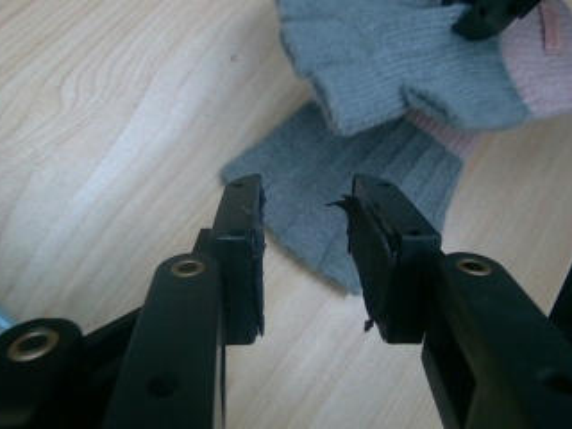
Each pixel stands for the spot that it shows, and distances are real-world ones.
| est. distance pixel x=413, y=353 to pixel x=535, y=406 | 16.4 cm |
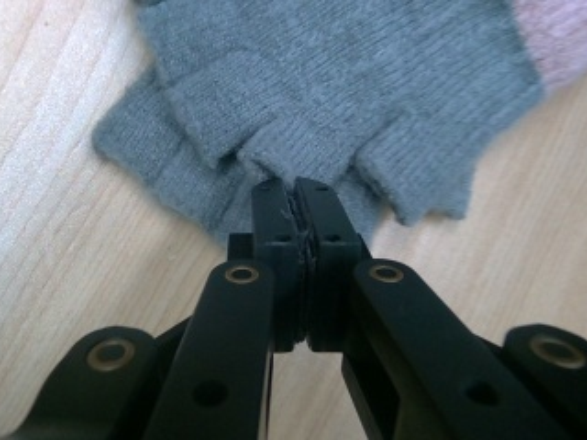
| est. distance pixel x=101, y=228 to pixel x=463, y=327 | 9.9 cm |
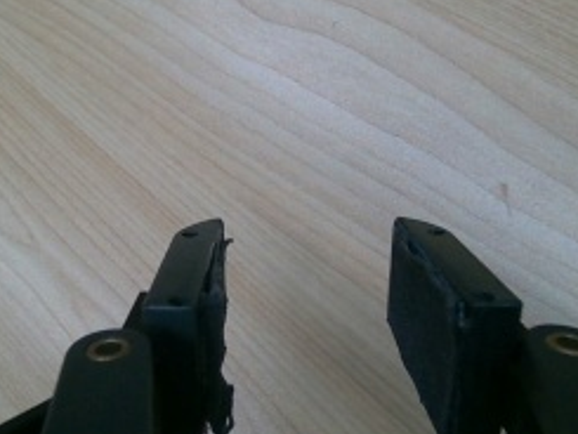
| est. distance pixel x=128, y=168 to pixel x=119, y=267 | 3.3 cm |
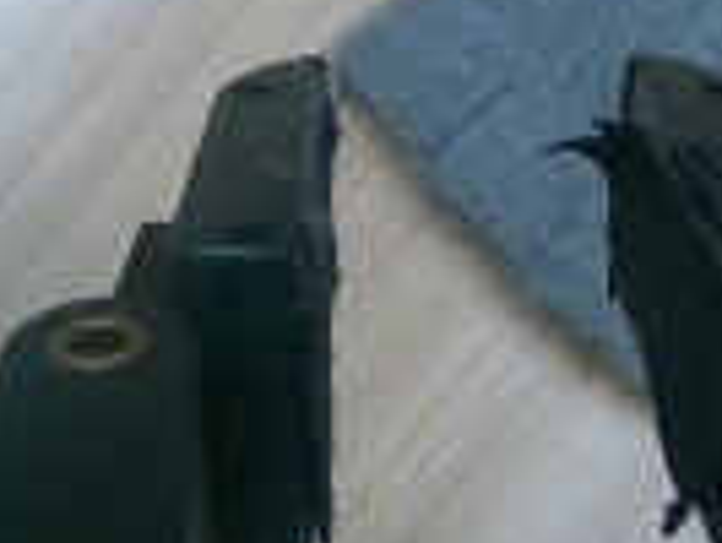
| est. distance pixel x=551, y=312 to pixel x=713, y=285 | 9.7 cm |
